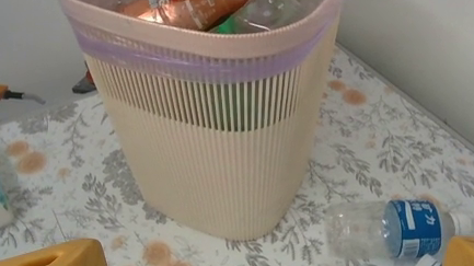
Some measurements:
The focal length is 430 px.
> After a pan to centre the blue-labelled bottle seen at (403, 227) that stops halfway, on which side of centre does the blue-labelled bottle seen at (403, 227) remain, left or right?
right
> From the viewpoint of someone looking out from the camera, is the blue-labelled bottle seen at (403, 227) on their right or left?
right
